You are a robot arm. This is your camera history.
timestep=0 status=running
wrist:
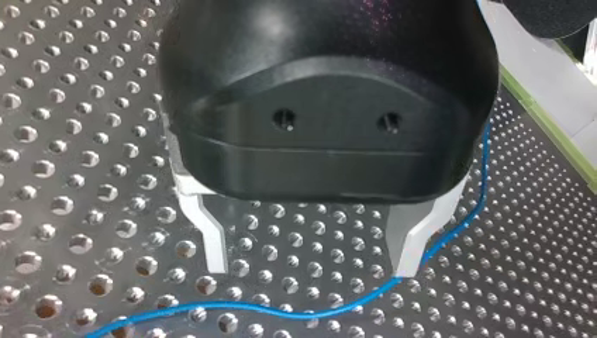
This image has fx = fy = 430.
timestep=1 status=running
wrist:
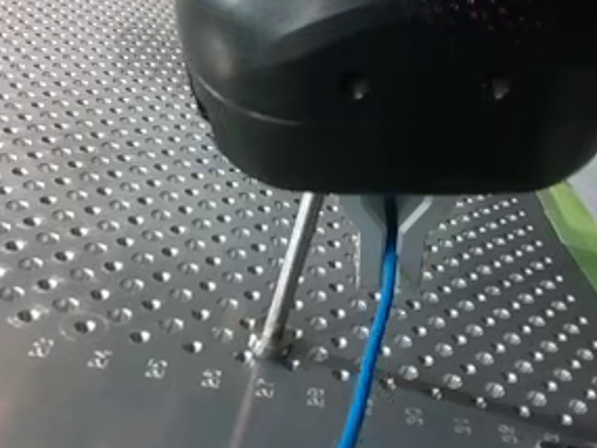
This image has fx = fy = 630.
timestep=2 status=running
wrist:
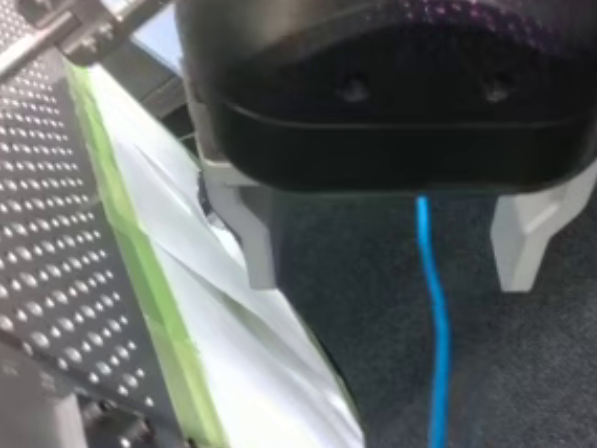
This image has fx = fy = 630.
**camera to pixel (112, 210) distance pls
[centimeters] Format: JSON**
{"answer_cm": 49.1}

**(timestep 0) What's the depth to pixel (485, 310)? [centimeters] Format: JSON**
{"answer_cm": 29.3}

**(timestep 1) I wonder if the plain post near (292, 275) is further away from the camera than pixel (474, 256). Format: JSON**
{"answer": false}

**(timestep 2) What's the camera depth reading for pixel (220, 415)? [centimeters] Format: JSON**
{"answer_cm": 40.6}

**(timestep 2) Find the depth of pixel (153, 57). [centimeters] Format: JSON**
{"answer_cm": 91.4}

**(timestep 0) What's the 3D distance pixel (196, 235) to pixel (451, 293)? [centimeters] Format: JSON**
{"answer_cm": 17.1}

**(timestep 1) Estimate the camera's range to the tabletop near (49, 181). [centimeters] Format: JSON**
{"answer_cm": 32.4}

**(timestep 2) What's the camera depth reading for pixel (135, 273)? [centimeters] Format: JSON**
{"answer_cm": 44.6}

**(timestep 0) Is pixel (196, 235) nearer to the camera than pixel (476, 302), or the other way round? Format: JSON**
{"answer": "pixel (196, 235)"}

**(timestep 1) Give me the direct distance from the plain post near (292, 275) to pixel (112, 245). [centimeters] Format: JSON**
{"answer_cm": 9.6}

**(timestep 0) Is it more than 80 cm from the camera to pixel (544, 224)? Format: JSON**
{"answer": false}

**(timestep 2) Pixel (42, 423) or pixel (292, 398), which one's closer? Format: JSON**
{"answer": "pixel (42, 423)"}

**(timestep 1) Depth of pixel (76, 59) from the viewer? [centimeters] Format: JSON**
{"answer_cm": 47.2}

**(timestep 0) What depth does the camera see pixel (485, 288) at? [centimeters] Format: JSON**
{"answer_cm": 30.7}

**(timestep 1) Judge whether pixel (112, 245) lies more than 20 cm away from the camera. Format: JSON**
{"answer": true}

